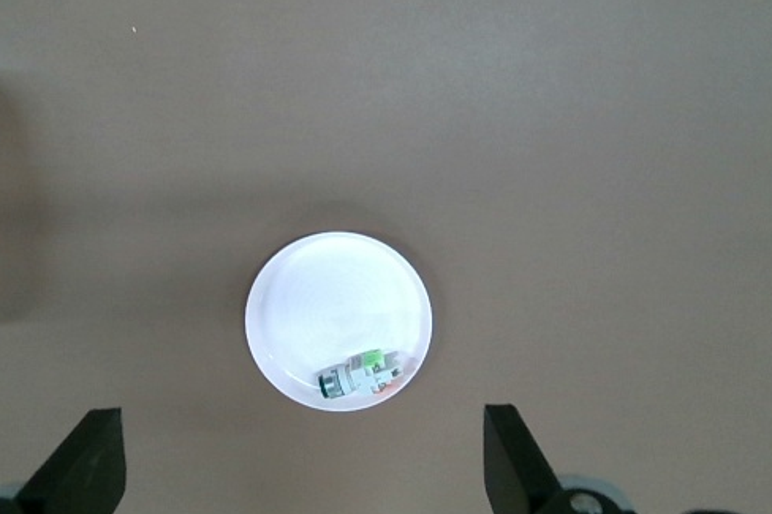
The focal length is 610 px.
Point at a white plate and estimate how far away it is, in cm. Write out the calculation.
Location: (337, 296)
Opposite edges: (245, 321), (431, 321)
Apparent size = 431 - 245 = 186 px
Real size: about 18.4 cm
Depth = focal length * real size / apparent size = 610 * 18.4 / 186 = 60.3 cm
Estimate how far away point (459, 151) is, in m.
0.60
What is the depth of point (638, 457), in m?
0.64
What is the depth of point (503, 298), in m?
0.62
